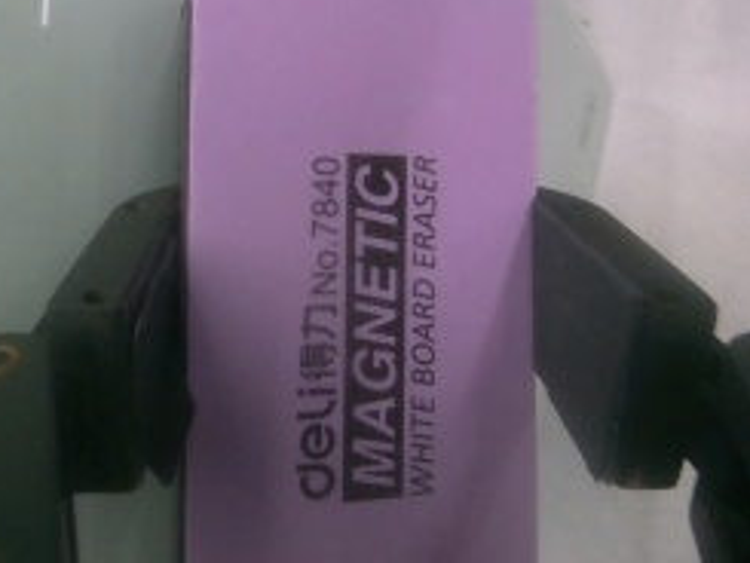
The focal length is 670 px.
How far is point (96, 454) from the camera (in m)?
0.069
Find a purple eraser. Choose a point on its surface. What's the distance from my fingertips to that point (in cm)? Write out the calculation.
Where the fingertips would meet: pixel (344, 240), depth ≈ 11.4 cm
Purple eraser: pixel (362, 84), depth ≈ 8.2 cm
Ahead = object depth - fingertip depth = 8.2 - 11.4 = -3.2 cm
Right of the fingertips ≈ 0.0 cm
Down from the fingertips ≈ -2.1 cm
Straight-line distance = sqrt(ahead^2 + right^2 + down^2) = sqrt((-3.2)^2 + 0.0^2 + (-2.1)^2) = 3.8 cm
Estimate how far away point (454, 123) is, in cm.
8.3
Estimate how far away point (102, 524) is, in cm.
9.3
